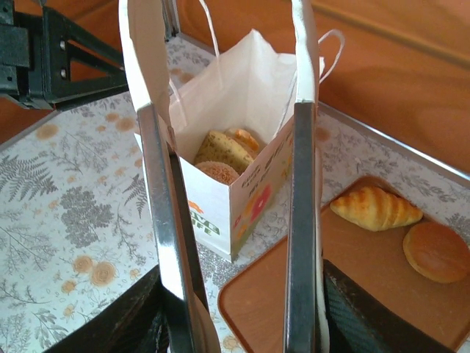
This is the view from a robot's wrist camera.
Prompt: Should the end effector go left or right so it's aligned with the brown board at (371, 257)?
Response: Pretty sure it's right.

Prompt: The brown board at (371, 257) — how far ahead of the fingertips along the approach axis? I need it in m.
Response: The brown board at (371, 257) is 0.291 m ahead.

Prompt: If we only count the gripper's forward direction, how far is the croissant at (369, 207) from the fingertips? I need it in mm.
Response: Approximately 328 mm.

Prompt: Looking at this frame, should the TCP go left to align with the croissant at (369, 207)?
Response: No.

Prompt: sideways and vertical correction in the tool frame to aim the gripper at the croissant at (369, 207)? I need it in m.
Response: You'd move 0.217 m right and 0.182 m down.

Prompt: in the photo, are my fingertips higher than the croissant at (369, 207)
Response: No.

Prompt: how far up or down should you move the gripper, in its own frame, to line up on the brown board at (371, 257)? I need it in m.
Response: Move 0.256 m down.

